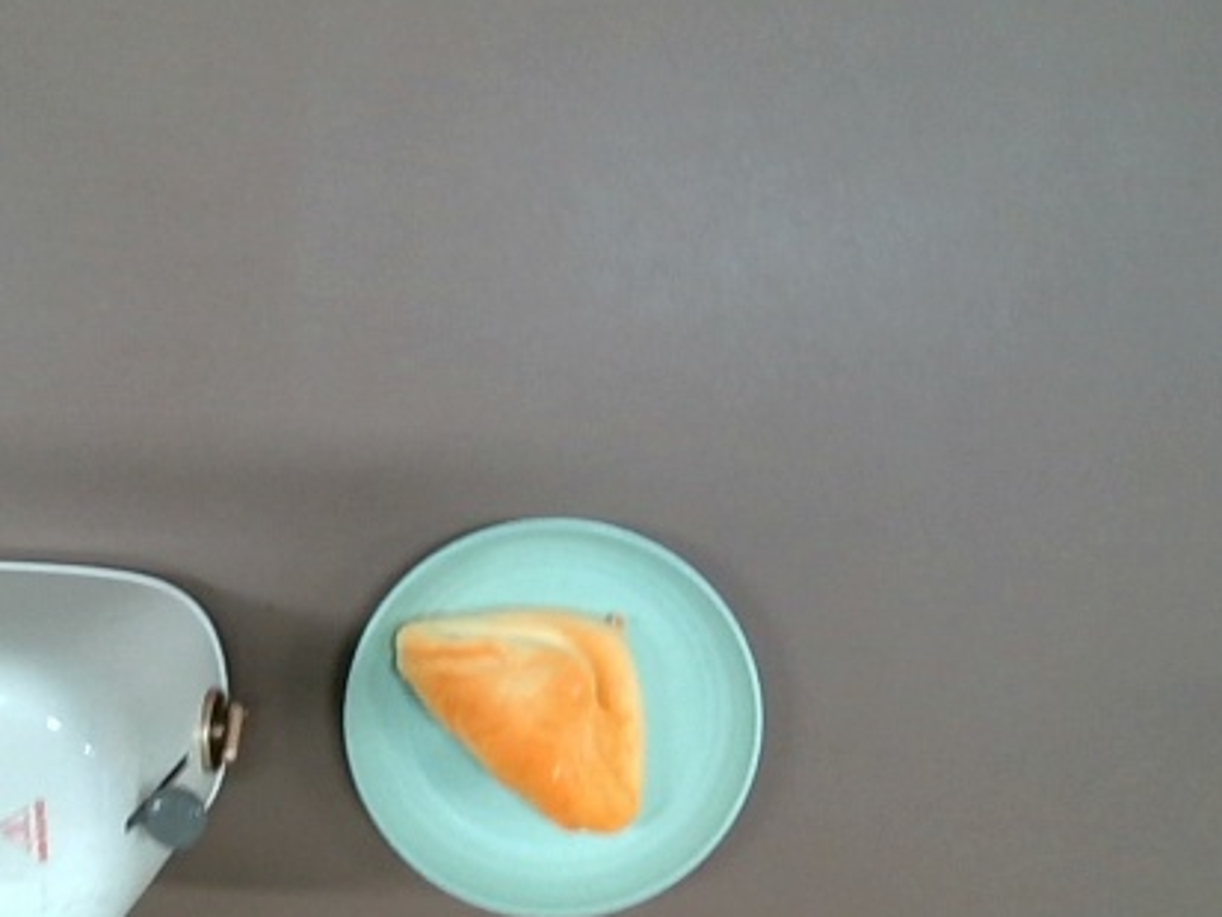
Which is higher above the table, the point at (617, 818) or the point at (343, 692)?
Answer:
The point at (617, 818).
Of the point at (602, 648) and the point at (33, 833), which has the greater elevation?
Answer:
The point at (33, 833).
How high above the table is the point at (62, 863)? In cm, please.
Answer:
16.2 centimetres.
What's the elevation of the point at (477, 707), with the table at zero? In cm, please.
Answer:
4.4 centimetres.
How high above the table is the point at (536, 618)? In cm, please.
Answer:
1.8 centimetres.
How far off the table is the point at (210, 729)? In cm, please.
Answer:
4.7 centimetres.
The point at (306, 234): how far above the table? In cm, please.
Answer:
0.0 centimetres.
